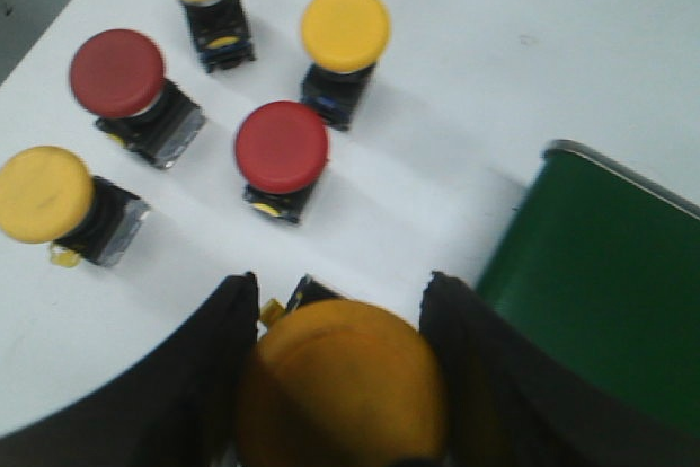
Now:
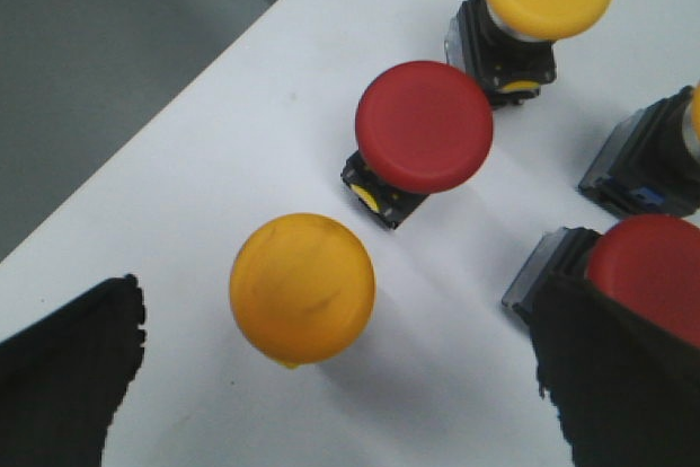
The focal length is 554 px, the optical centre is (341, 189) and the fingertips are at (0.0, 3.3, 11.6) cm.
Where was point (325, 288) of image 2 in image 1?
[52, 189]
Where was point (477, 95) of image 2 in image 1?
[147, 42]
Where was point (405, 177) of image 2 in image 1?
[108, 108]
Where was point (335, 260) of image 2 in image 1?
[56, 169]
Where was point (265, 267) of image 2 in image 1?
[9, 185]
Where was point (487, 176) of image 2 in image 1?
[228, 112]
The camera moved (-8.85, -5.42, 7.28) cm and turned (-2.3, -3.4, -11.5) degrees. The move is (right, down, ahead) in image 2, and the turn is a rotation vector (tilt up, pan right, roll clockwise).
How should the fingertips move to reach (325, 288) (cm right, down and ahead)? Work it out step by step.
In image 1: (52, 189)
Lens distortion: small
Corrected for the turn = (52, 189) rotated by (2.3, 3.4, 11.5) degrees = (99, 114)
Shift in x = 99 - 325 = -226 px
Pixels from centre = 99 - 341 = -242 px
Depth = (focal length * move right - pixels from centre * move ahead) / shift = (554 * (-8.85) - (-242) * 7.28) / (-226) = (-4902.9 - (-1761.76)) / (-226) = -3141.14 / (-226) = 13.9 cm
Right of the camera = (x - centre x) * depth / focal length = (325 - 341) * 13.9 / 554 = -0.4 cm
Down from the camera = (y - centre y) * depth / focal length = (288 - 189) * 13.9 / 554 = 2.5 cm
Offset = (right, down, depth) - fingertips = (-0.4, 2.5, 13.9) - (0.0, 3.3, 11.6) = (-0.4, -0.8, 2.3) cm
Would the fingertips close on that exact spot? no
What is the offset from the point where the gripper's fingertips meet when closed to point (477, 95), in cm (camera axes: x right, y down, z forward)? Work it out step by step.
In image 1: (147, 42)
Lens distortion: small
Corrected for the turn = (147, 42) rotated by (2.3, 3.4, 11.5) degrees = (216, -12)
Shift in x = 216 - 477 = -261 px
Pixels from centre = 216 - 341 = -125 px
Depth = (focal length * move right - pixels from centre * move ahead) / shift = (554 * (-8.85) - (-125) * 7.28) / (-261) = (-4902.9 - (-910)) / (-261) = -3992.9 / (-261) = 15.3 cm
Right of the camera = (x - centre x) * depth / focal length = (477 - 341) * 15.3 / 554 = 3.8 cm
Down from the camera = (y - centre y) * depth / focal length = (95 - 189) * 15.3 / 554 = -2.6 cm
Offset = (right, down, depth) - fingertips = (3.8, -2.6, 15.3) - (0.0, 3.3, 11.6) = (3.8, -5.9, 3.7) cm
Would the fingertips close on that exact spot? no
